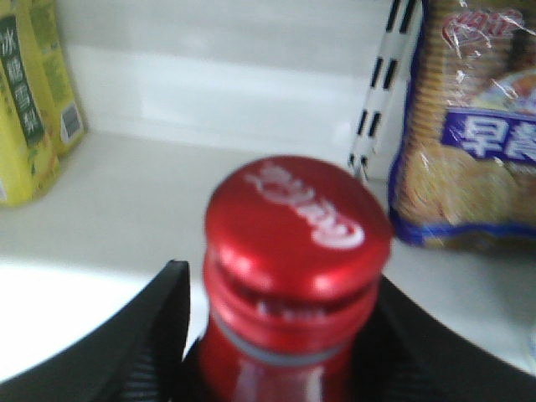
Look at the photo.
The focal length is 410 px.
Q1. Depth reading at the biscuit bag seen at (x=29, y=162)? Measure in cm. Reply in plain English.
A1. About 31 centimetres from the camera.

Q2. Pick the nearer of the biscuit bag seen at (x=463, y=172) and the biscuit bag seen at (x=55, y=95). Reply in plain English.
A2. Going with the biscuit bag seen at (x=463, y=172).

